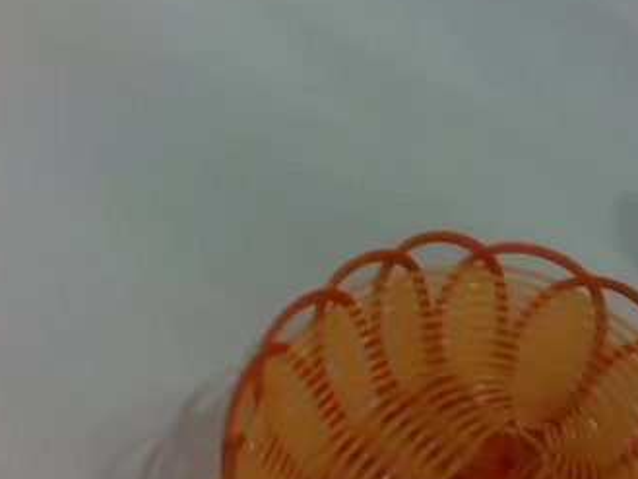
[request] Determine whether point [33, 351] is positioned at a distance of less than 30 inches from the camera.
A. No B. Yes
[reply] B.
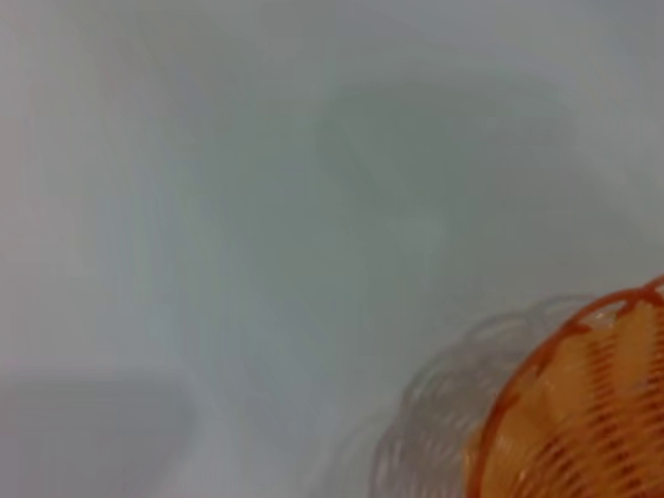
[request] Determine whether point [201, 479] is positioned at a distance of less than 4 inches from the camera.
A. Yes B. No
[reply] B.
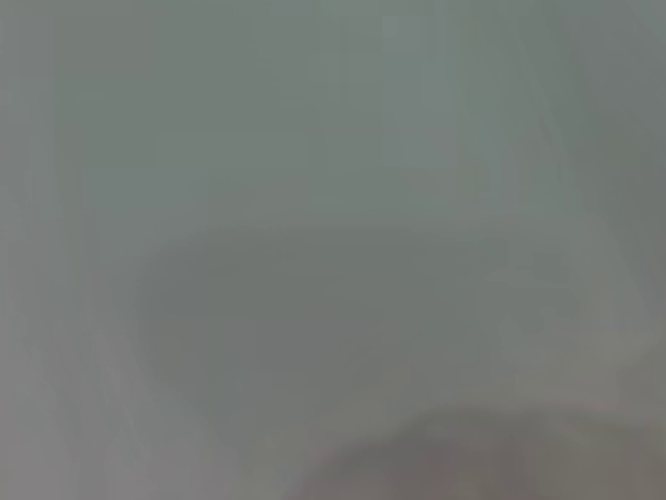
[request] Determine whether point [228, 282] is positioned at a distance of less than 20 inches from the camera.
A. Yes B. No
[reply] A.
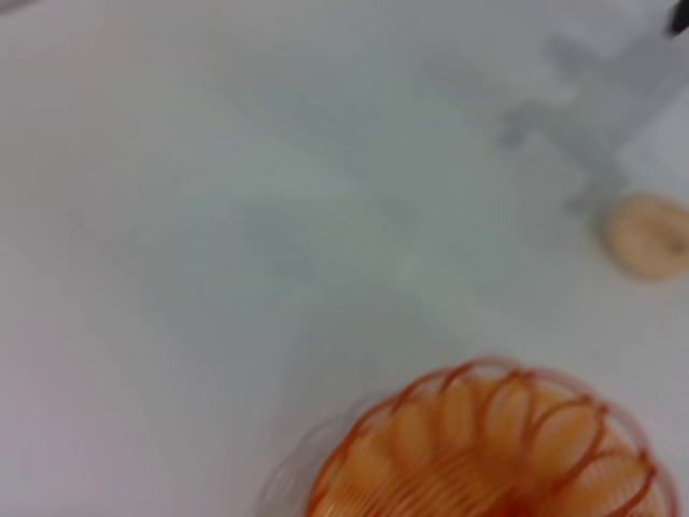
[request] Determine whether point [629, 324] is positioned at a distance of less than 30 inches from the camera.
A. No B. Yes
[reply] B.
